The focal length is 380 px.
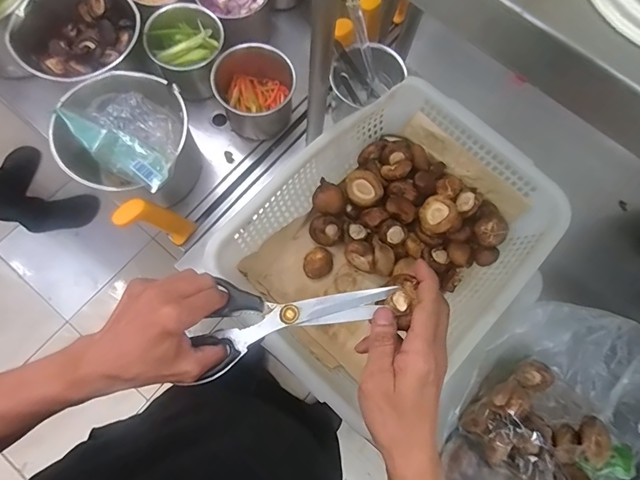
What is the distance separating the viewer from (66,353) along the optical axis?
0.323 metres

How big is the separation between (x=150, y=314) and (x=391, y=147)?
0.399m

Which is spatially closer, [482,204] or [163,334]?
[163,334]

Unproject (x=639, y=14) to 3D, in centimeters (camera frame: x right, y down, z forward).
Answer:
(17.5, -12.4, 21.0)

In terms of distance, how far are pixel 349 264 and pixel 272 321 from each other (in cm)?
22.7

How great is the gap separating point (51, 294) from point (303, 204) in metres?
1.332

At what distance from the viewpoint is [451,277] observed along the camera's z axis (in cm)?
53.0

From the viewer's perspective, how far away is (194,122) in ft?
2.136

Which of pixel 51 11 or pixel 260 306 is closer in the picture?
pixel 260 306

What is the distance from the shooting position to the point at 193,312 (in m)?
0.326

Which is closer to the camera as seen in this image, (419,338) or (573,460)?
(419,338)

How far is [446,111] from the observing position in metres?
0.531

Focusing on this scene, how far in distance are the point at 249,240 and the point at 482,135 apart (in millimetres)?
344

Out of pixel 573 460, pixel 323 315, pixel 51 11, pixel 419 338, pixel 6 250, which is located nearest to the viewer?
pixel 419 338

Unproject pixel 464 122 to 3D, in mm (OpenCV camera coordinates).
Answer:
(199, -161, 526)

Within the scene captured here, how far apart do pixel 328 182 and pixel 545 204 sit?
29.1cm

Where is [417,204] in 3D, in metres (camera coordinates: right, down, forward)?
(0.142, -0.051, 0.556)

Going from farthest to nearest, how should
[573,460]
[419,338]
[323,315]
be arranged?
[573,460] > [323,315] > [419,338]

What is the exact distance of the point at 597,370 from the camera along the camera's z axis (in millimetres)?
501

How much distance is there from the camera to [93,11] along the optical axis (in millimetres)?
594

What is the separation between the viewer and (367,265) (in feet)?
1.748

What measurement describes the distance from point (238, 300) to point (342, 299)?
99 millimetres

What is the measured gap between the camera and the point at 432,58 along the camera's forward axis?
27.10 inches
